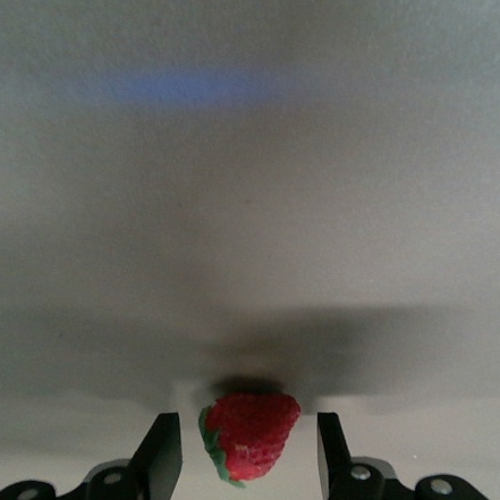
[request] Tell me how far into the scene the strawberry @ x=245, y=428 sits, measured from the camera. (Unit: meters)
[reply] ~0.145 m.
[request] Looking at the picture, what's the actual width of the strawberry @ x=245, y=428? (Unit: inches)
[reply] ~1.4 in.
